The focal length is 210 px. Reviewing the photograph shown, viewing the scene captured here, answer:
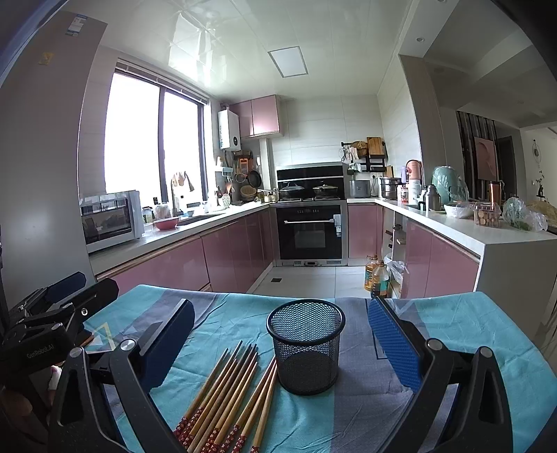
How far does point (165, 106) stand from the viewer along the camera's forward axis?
1.589 meters

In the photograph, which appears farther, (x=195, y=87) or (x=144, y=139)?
(x=195, y=87)

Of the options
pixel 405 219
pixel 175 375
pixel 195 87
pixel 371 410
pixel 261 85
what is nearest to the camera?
pixel 371 410

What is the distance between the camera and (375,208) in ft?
7.215

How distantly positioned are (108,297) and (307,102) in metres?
3.200

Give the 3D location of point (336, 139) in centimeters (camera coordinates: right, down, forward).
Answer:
(77.4, -138.9, 261.3)

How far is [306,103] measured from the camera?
8.403ft

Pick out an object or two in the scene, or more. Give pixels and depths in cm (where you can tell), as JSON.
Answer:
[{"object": "upright black mesh cup", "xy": [306, 348]}, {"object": "tablecloth", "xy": [470, 324]}, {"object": "chopsticks", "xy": [226, 394], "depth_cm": 21.2}]

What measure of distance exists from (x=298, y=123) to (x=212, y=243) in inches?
88.26

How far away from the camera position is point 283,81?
2.005 m

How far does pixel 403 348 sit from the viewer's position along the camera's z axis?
7.0cm

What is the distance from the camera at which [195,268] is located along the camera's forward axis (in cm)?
114.2

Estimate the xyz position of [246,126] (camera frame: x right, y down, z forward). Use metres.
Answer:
(-0.453, -1.559, 2.578)

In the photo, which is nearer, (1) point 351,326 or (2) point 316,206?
(1) point 351,326

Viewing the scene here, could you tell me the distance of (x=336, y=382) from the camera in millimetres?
225

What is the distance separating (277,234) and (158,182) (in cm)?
147.3

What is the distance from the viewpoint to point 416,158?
1489mm

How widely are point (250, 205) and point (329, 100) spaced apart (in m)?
1.882
